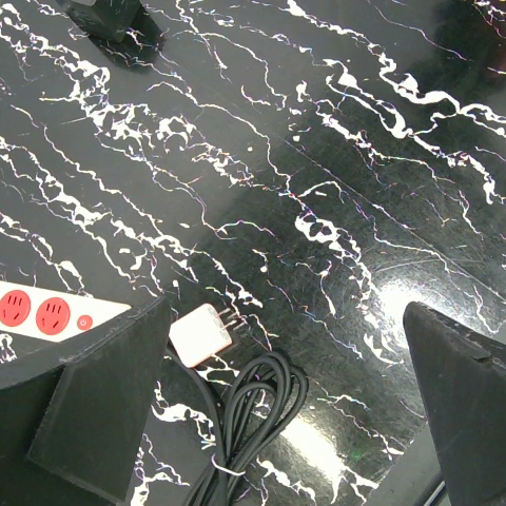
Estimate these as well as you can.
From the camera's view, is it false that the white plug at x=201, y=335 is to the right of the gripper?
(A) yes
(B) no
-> (A)
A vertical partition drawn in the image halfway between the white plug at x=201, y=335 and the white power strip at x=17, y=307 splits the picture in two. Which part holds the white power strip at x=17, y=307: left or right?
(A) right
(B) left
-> (B)
